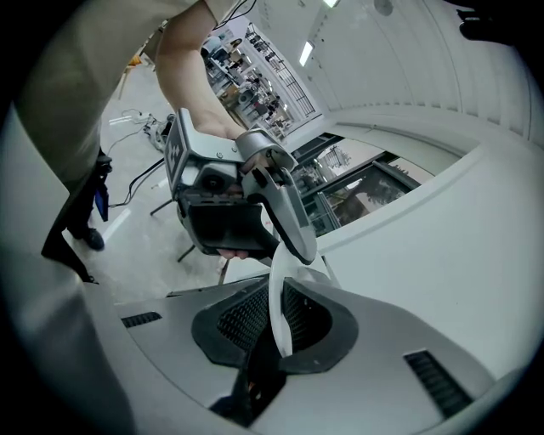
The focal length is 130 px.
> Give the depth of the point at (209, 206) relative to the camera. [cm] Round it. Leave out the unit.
11
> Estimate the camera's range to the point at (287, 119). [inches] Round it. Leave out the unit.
162
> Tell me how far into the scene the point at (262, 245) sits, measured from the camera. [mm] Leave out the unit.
135
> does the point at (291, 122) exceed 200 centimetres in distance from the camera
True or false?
True
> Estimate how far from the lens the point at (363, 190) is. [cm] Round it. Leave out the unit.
118
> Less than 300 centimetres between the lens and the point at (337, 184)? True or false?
True
